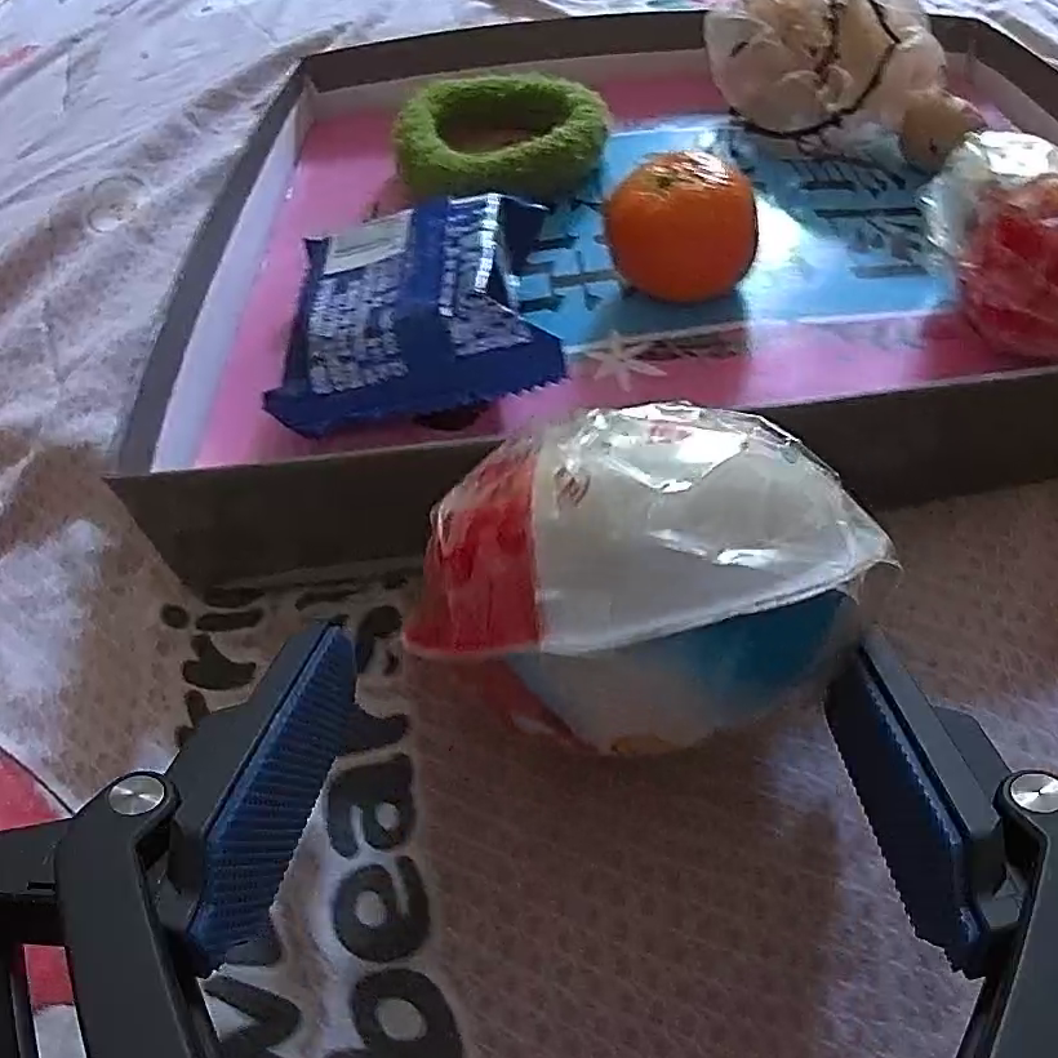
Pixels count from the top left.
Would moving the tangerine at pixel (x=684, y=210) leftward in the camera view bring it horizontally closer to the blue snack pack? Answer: yes
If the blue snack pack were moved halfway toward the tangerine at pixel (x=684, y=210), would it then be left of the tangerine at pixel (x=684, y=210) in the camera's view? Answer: yes
